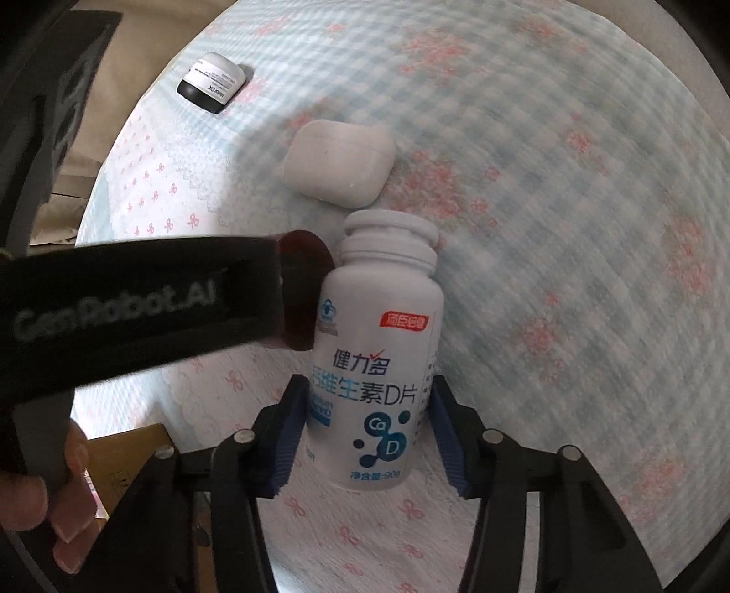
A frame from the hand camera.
The depth of point (502, 397) is 3.9 inches.
Point (383, 220) sits 3.6 inches from the camera.
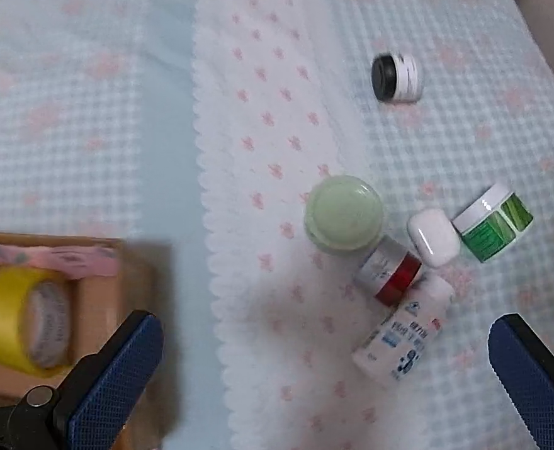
The depth of point (350, 340) is 12.6 inches.
Point (398, 143) sits 15.0 inches from the camera.
